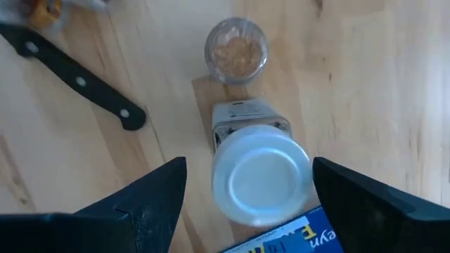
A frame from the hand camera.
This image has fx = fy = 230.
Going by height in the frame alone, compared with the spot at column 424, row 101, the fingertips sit lower.
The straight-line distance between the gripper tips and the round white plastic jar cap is 1.4 centimeters.
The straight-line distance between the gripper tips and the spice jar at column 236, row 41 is 7.0 centimeters.
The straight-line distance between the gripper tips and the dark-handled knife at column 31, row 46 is 18.3 centimeters.
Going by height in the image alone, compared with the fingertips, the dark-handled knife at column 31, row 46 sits higher.
